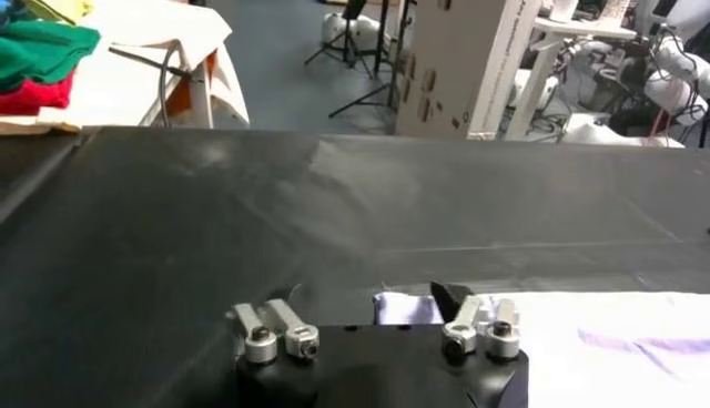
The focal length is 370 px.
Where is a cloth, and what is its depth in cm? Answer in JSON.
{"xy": [36, 95], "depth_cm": 32.2}
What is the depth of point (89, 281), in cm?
21.4
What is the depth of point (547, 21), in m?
1.14
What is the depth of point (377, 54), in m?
2.98
